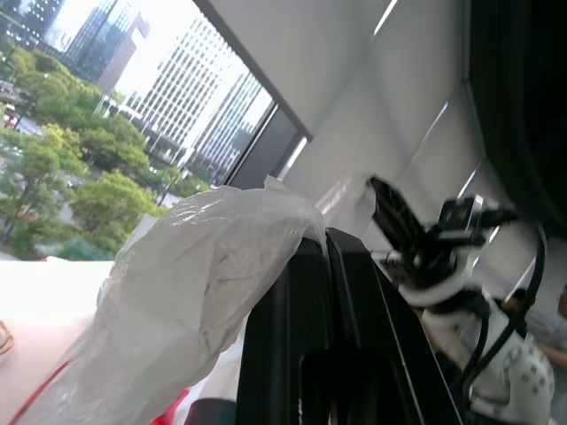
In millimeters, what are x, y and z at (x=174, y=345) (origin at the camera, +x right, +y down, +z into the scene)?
(-23, 28, 74)

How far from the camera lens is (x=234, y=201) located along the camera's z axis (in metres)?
0.090

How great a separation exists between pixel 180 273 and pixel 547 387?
32.2cm

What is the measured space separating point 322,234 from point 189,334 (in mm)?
37

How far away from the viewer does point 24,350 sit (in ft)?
1.242

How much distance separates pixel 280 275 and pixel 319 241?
15mm

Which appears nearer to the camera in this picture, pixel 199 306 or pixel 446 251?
pixel 199 306

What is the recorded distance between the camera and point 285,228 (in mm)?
77

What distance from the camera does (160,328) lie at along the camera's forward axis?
0.251ft

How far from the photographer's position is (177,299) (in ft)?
0.252

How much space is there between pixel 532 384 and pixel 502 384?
0.021 m

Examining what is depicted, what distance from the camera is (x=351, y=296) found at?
0.065 m

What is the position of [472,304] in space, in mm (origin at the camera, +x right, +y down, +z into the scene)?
(145, 69, 267)

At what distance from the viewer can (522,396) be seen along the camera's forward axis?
10.51 inches

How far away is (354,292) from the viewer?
66 millimetres

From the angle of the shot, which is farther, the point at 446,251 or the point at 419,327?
the point at 446,251

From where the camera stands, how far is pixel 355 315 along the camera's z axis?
6.3 cm

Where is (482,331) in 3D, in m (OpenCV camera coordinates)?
(0.154, 0.091, 0.270)

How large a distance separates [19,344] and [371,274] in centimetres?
45.7

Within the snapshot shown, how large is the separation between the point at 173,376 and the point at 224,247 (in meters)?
0.030

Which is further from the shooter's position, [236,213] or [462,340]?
[462,340]
